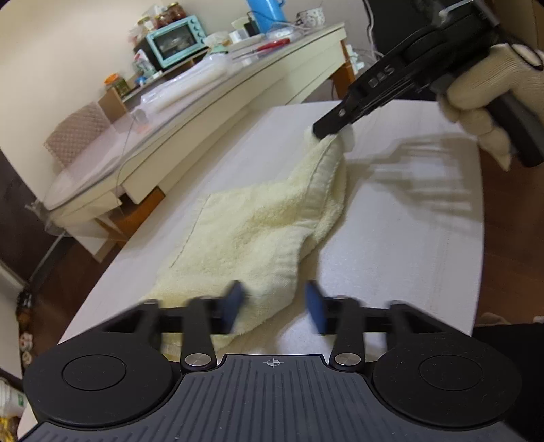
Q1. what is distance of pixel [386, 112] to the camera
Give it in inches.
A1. about 11.2 in

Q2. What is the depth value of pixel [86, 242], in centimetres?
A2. about 142.5 cm

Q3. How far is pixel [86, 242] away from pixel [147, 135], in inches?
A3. about 63.2 in

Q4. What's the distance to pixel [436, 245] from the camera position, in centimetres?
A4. about 15.0 cm

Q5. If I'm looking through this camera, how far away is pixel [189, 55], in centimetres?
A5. about 138.0 cm

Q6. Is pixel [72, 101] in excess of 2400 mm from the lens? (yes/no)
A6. no

